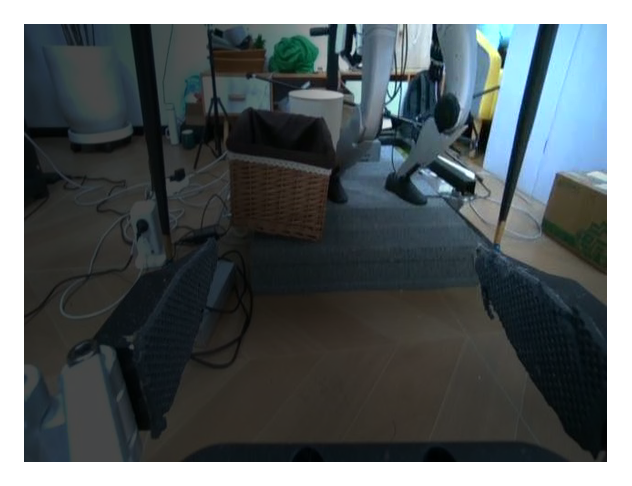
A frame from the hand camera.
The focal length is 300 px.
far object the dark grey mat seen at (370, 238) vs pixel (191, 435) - the dark grey mat seen at (370, 238)
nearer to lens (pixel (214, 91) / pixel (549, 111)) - pixel (549, 111)
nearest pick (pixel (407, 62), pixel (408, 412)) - pixel (408, 412)
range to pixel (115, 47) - 2.2 meters
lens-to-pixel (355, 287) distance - 1.0 meters
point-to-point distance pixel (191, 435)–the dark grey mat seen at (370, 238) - 0.7 meters
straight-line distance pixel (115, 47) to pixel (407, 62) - 2.2 meters
